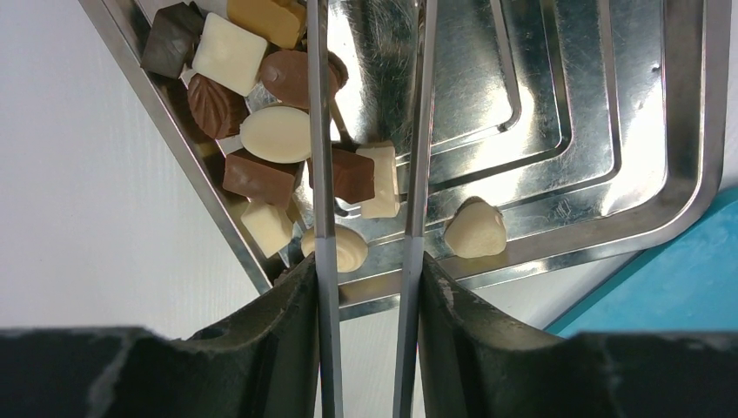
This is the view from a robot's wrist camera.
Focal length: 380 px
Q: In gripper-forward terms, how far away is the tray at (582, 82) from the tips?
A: About 78mm, forward only.
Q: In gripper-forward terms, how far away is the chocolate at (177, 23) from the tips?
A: About 78mm, forward only.
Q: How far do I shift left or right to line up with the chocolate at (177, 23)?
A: 79mm to the left, more or less.
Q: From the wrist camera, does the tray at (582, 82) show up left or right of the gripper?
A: Pretty sure it's right.
